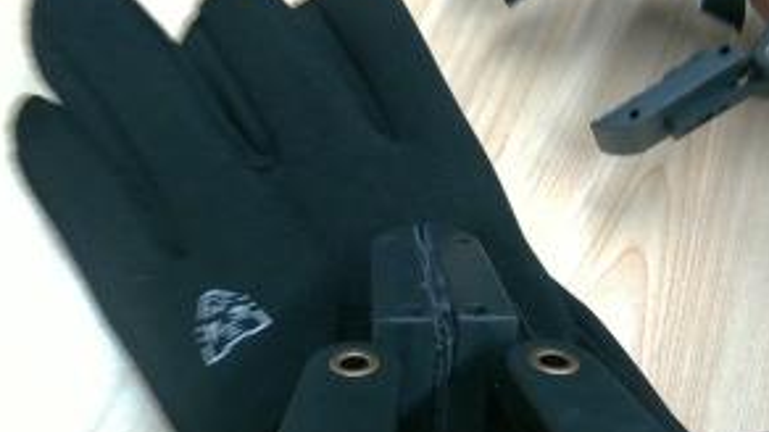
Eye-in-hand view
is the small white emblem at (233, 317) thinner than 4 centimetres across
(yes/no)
Yes
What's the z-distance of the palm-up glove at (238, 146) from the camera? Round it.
Approximately 18 centimetres
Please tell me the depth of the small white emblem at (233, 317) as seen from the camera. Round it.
Approximately 15 centimetres
